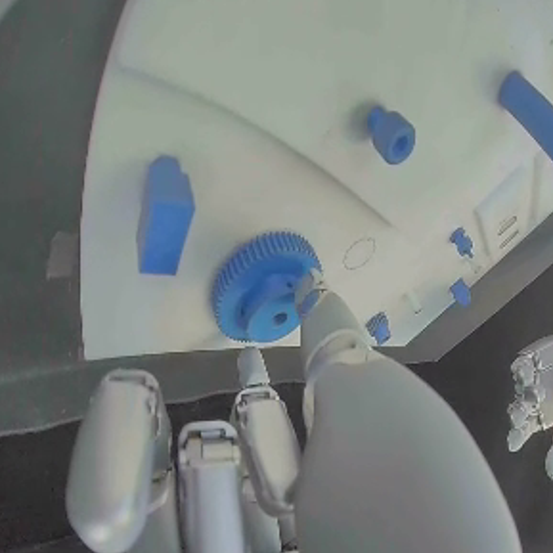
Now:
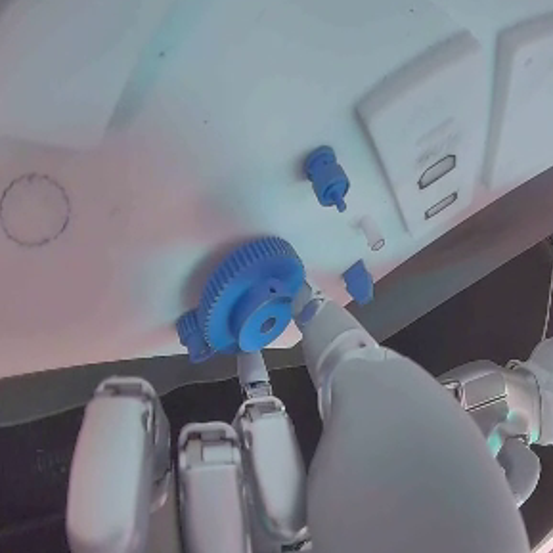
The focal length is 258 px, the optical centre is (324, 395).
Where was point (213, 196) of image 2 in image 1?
[417, 251]
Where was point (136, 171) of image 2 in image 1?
[400, 240]
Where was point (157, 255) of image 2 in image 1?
[385, 279]
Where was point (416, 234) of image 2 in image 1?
[495, 257]
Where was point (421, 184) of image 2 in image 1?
[500, 232]
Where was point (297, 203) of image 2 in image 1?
[444, 252]
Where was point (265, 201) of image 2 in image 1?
[433, 252]
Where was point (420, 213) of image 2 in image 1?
[498, 245]
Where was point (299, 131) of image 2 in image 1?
[455, 222]
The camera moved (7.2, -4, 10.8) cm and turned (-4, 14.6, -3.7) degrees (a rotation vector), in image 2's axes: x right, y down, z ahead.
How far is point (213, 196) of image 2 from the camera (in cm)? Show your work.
Match in image 1: (417, 251)
Lens distortion: too large to triangulate
Depth by eye ~ 7.8 cm
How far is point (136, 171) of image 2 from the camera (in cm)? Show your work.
Match in image 1: (400, 240)
Lens distortion: too large to triangulate
Depth by eye ~ 5.3 cm
